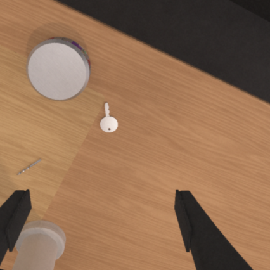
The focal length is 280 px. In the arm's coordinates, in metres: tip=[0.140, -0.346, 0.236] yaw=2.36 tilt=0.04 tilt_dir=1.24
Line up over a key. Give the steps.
Key: pixel (108, 121)
Spot straight below the gripper: (109, 79)
Offset right in the image ≈ -0.002 m
Offset up in the image ≈ -0.067 m
Image right, in the arm's axes = (cos(yaw), sin(yaw)) = (cos(2.36), sin(2.36)) = (-0.710, 0.704)
Image up, in the arm's axes = (-sin(yaw), cos(yaw)) = (-0.704, -0.710)
Move = offset right × image right + offset up × image up = -0.002 × (-0.710, 0.704) + (-0.067) × (-0.704, -0.710) = (0.049, 0.046) m
Target = tip + move = (0.140, -0.346) + (0.049, 0.046) = (0.189, -0.300) m
Length of the move = √(0.049² + 0.046²) = 0.067 m
Lined up to begin with (within 0.02 m)? 0.067 ≥ 0.02, so no
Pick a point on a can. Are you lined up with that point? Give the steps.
Can: pixel (58, 68)
Spot straight below the gripper: (109, 79)
Offset right in the image ≈ -0.066 m
Offset up in the image ≈ 0.024 m
Image right, in the arm's axes = (cos(yaw), sin(yaw)) = (cos(2.36), sin(2.36)) = (-0.710, 0.704)
Image up, in the arm's axes = (-sin(yaw), cos(yaw)) = (-0.704, -0.710)
Move = offset right × image right + offset up × image up = -0.066 × (-0.710, 0.704) + 0.024 × (-0.704, -0.710) = (0.030, -0.064) m
Target = tip + move = (0.140, -0.346) + (0.030, -0.064) = (0.170, -0.410) m
Length of the move = √(0.030² + (-0.064)²) = 0.071 m
Lined up (within 0.02 m)? 0.071 ≥ 0.02, so no
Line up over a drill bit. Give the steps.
Drill bit: pixel (31, 165)
Spot straight below the gripper: (109, 79)
Offset right in the image ≈ -0.132 m
Offset up in the image ≈ -0.147 m
Image right, in the arm's axes = (cos(yaw), sin(yaw)) = (cos(2.36), sin(2.36)) = (-0.710, 0.704)
Image up, in the arm's axes = (-sin(yaw), cos(yaw)) = (-0.704, -0.710)
Move = offset right × image right + offset up × image up = -0.132 × (-0.710, 0.704) + (-0.147) × (-0.704, -0.710) = (0.197, 0.011) m
Target = tip + move = (0.140, -0.346) + (0.197, 0.011) = (0.337, -0.335) m
Length of the move = √(0.197² + 0.011²) = 0.197 m
Lined up to begin with (within 0.02 m)? 0.197 ≥ 0.02, so no
